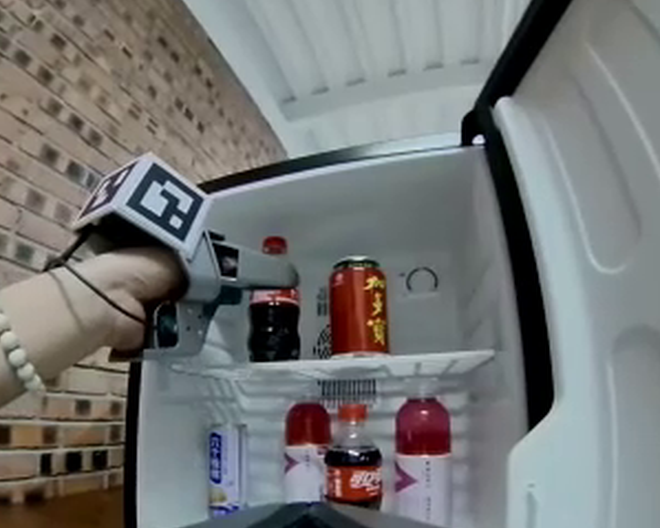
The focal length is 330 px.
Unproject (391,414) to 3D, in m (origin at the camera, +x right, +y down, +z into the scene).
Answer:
(0.089, 0.207, 0.429)

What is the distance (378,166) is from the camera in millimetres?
357

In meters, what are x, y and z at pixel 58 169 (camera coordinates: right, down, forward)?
(-0.601, -0.245, 0.639)

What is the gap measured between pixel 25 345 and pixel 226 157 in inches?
51.92

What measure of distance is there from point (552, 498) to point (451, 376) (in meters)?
0.267

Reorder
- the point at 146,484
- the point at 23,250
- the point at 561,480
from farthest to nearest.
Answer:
1. the point at 23,250
2. the point at 146,484
3. the point at 561,480

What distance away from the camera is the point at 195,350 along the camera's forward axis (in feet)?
0.838

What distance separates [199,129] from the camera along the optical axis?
3.895 feet

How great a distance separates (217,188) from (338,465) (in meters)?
0.344

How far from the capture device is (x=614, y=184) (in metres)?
0.160

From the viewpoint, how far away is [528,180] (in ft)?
0.706

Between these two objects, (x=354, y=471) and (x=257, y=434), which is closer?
(x=354, y=471)

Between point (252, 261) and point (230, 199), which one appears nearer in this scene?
point (252, 261)

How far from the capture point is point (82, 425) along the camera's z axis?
1.866 feet

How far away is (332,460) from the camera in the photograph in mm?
288

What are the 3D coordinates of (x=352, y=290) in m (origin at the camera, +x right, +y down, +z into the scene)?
(0.024, 0.028, 0.361)

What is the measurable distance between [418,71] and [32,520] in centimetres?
246.6

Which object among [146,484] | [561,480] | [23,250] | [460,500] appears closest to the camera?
[561,480]

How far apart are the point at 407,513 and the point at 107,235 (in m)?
0.394

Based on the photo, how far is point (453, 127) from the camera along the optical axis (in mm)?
2230

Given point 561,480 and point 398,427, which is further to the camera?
point 398,427

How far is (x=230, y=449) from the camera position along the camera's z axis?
351mm

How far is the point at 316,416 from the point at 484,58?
7.148ft
